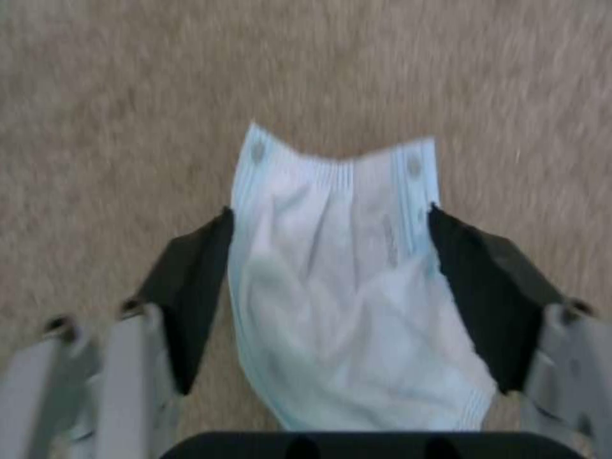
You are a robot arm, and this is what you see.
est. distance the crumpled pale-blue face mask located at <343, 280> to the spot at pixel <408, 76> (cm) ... 9.4
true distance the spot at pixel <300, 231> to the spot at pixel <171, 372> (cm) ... 6.9
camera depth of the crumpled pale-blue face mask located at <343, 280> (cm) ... 12.9
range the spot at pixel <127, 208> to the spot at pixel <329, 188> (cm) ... 11.0
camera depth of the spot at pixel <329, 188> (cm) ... 14.1
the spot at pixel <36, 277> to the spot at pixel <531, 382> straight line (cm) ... 21.8
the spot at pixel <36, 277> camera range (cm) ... 16.4
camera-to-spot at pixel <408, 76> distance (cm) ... 16.5
